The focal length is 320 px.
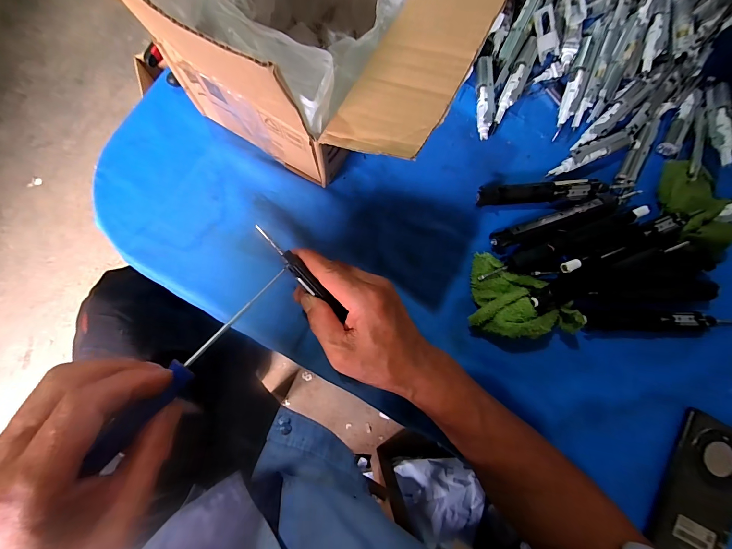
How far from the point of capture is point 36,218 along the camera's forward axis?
0.897m

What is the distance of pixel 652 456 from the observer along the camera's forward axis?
0.317m

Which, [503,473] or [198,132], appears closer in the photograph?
[503,473]

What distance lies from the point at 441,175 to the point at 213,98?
231 millimetres

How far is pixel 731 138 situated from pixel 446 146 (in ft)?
0.965

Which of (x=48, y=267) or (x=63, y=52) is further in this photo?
(x=63, y=52)

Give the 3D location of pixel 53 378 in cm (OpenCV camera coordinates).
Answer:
(-17.0, 5.7, 17.5)

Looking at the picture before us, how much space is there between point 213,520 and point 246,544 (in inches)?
1.68

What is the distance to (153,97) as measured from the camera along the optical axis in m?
0.342

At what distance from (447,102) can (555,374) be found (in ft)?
0.923

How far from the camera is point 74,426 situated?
0.159m

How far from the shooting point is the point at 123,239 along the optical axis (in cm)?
32.1

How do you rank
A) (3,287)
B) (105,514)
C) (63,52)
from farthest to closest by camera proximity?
1. (63,52)
2. (3,287)
3. (105,514)

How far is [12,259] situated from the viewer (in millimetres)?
892

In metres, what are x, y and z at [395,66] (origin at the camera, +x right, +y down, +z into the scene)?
(0.022, -0.159, 0.246)

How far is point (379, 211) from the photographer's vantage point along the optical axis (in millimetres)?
345

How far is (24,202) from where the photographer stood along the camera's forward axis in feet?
2.972

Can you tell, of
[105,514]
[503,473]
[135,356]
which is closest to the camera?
[105,514]

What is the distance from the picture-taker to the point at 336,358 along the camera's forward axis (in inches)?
10.18

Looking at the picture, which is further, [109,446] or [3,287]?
[3,287]

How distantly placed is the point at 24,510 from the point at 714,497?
522 millimetres

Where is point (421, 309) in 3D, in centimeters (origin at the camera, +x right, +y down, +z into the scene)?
(5.7, 3.6, 32.9)

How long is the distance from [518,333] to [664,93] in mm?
323
